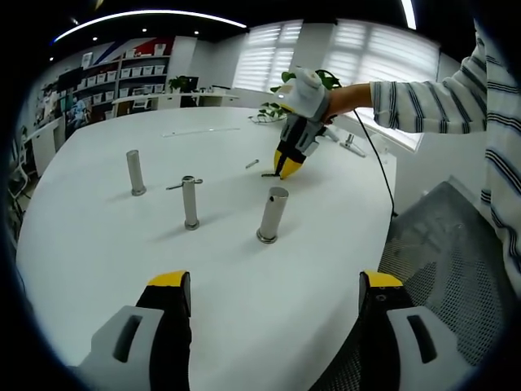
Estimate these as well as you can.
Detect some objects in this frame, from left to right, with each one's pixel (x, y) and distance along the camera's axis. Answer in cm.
green potted plant: [175, 84], 225.7 cm
green potted plant: [269, 112], 84.3 cm

